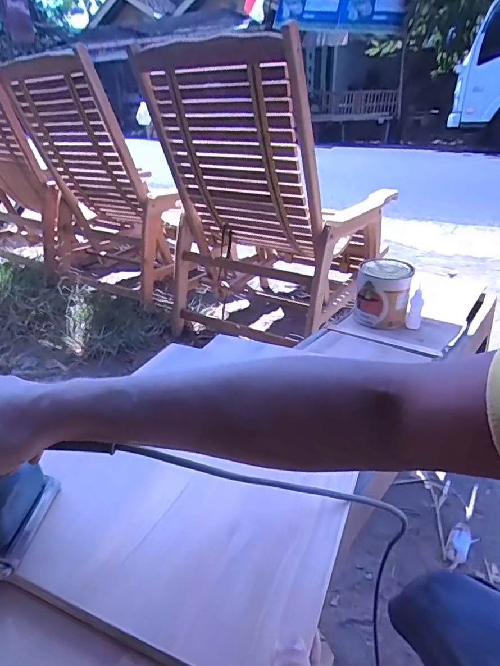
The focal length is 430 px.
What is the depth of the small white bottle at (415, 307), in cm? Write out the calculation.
Edges: (419, 284), (411, 330)
Physical size ≈ 9.0 cm
Size in the image = √((419 - 411)² + (330 - 284)²) = 47 px
Depth = focal length · physical size / size in the image = 430 · 9.0 / 47 = 82.3 cm
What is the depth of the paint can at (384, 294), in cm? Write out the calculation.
Edges: (384, 258), (384, 329)
Physical size ≈ 13.9 cm
Size in the image = 329 - 258 = 71 px
Depth = focal length · physical size / size in the image = 430 · 13.9 / 71 = 84.2 cm
